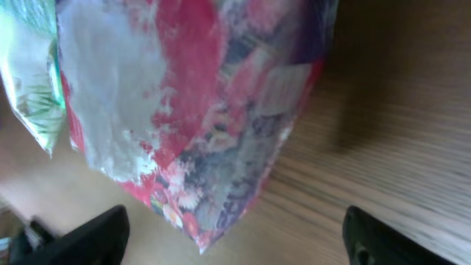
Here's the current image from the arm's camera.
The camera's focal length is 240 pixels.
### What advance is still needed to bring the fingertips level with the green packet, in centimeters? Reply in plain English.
The along-axis distance from the fingertips to the green packet works out to 11.4 centimeters.

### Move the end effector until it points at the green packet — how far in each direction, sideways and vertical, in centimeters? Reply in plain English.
You point straight at the green packet after moving 14.9 centimeters to the left and 6.7 centimeters up.

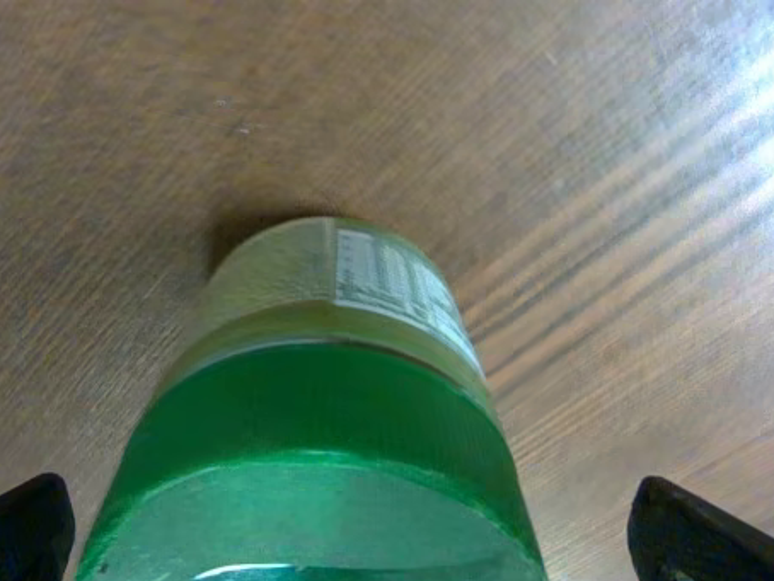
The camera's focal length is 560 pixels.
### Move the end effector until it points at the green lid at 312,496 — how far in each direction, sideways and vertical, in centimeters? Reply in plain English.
You point straight at the green lid at 312,496 after moving 0.4 centimeters to the left and 2.1 centimeters up.

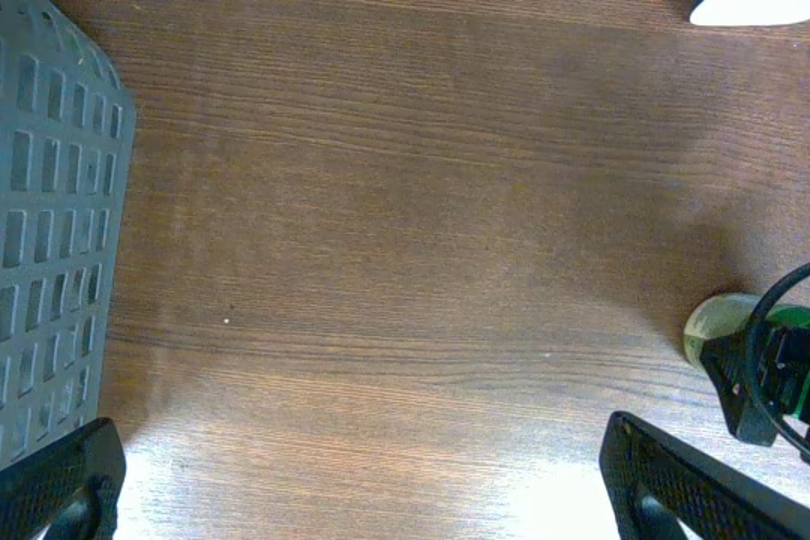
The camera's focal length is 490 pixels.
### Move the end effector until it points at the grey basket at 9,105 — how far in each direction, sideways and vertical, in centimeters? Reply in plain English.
You point straight at the grey basket after moving 15.8 centimeters to the left and 4.4 centimeters up.

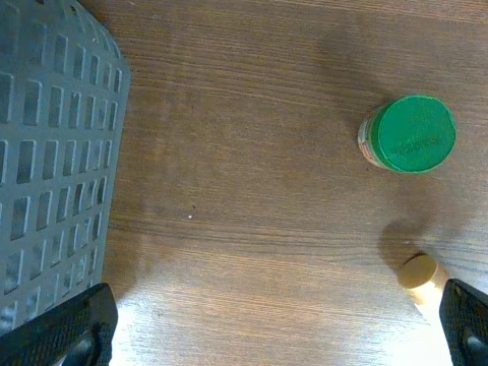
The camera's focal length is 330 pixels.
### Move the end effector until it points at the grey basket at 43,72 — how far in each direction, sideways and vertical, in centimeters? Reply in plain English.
You point straight at the grey basket after moving 15.2 centimeters to the left and 4.4 centimeters up.

